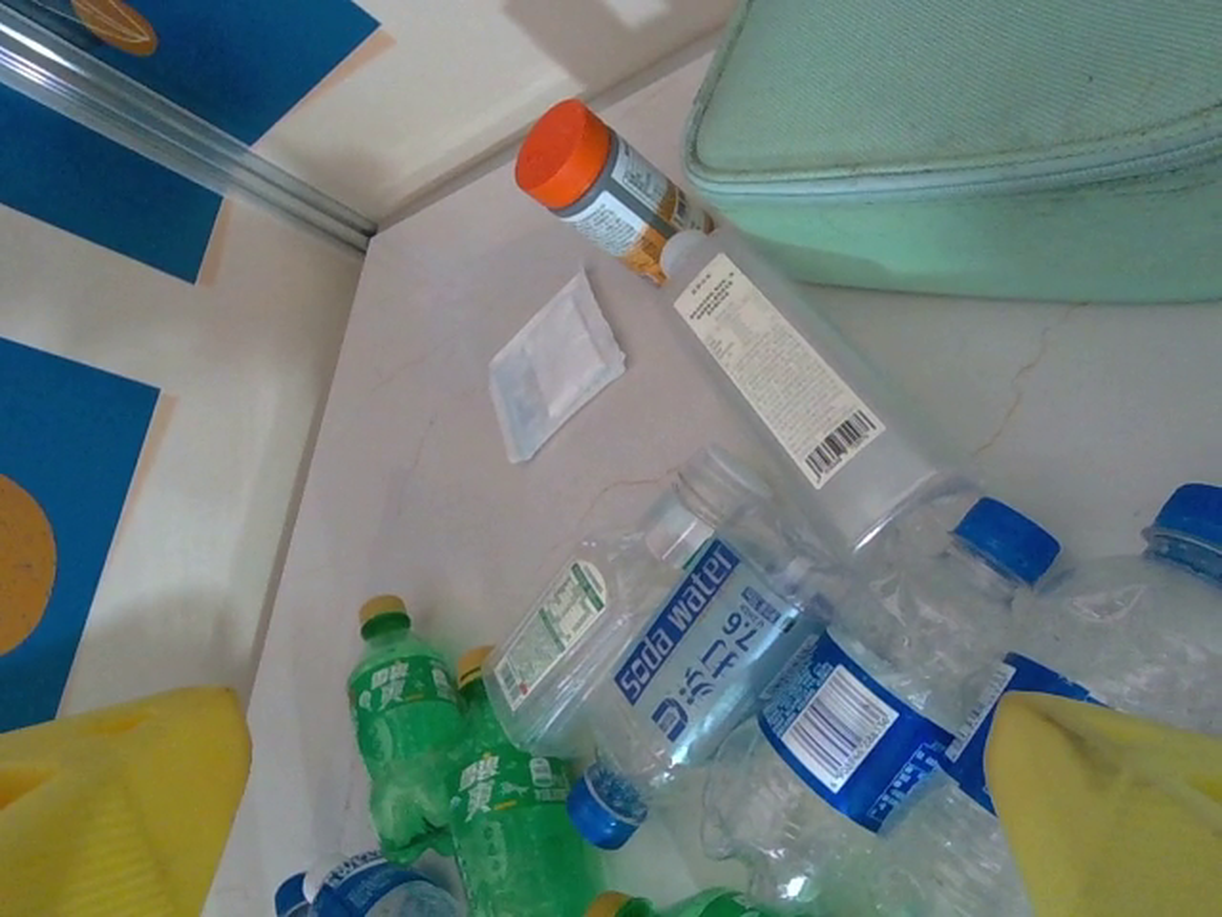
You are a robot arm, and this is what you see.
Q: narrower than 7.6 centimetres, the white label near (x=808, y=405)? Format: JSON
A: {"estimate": true}
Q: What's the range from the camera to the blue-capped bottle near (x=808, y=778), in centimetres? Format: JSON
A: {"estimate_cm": 24.1}
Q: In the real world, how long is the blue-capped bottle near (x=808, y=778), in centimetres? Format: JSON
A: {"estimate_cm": 14.7}
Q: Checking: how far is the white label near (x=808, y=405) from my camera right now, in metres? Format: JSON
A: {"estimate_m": 0.283}
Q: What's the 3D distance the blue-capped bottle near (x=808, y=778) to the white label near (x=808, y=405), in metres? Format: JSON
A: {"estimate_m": 0.130}
